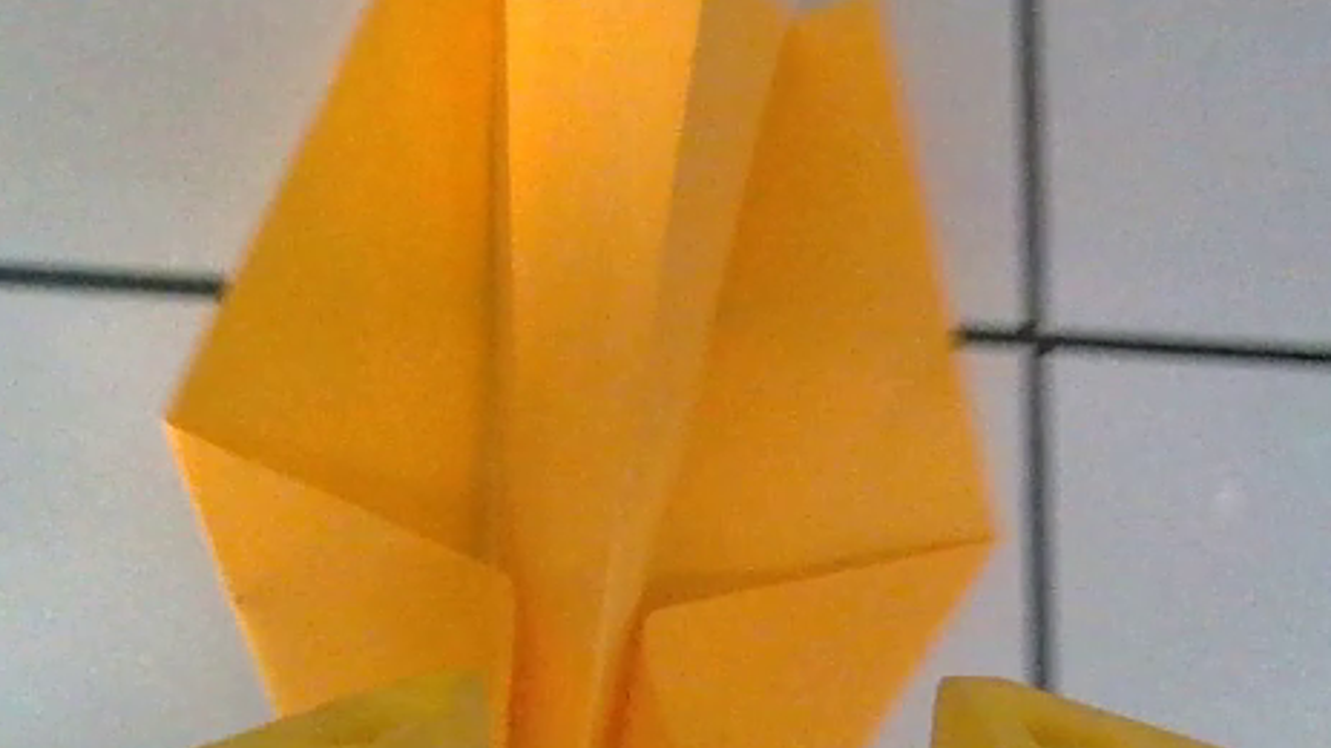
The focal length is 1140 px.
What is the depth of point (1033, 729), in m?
0.079
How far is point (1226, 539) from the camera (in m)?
0.211
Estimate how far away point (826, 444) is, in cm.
19.2
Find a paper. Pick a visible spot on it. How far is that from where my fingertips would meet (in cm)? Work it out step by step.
Where the fingertips would meet: pixel (707, 729), depth: about 9.4 cm
Paper: pixel (570, 407), depth: about 17.5 cm
Ahead = object depth - fingertip depth = 17.5 - 9.4 = 8.1 cm
Right of the fingertips: about -2.0 cm
Down from the fingertips: about -2.0 cm
Distance = sqrt(ahead^2 + right^2 + down^2) = sqrt(8.1^2 + (-2.0)^2 + (-2.0)^2) = 8.6 cm
